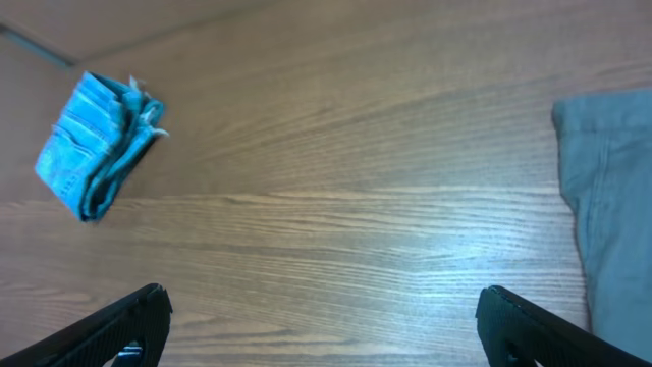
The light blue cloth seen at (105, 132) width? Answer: 23.1 cm
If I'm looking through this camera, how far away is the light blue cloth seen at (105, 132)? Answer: 58.7 cm
